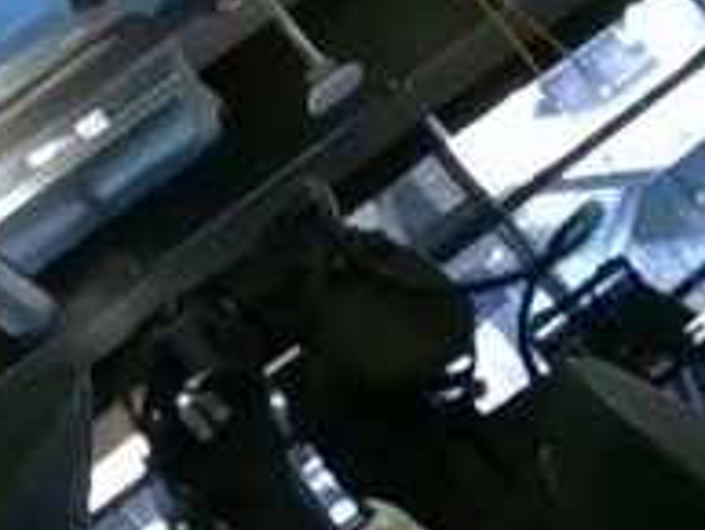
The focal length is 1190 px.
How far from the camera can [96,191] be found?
187.19 inches

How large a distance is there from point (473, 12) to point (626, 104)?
707 millimetres

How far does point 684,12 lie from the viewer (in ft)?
15.197

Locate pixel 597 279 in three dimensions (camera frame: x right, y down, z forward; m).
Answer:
(0.884, 0.050, 4.503)

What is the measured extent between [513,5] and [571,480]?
4.789m

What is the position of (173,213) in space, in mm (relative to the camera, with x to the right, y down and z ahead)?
(-755, -215, 4951)

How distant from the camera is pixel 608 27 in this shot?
4.681 meters

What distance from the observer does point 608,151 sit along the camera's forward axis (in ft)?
15.099

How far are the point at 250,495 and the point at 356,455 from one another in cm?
23.8

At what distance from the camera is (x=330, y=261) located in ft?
1.794

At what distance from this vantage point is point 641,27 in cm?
465.3

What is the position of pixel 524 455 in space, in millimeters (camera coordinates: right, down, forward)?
(74, 84, 542)

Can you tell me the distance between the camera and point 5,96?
151.73 inches

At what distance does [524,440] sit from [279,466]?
273 mm

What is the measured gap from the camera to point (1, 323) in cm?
461.7

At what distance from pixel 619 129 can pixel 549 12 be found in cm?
53.8

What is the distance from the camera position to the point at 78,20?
3.564m
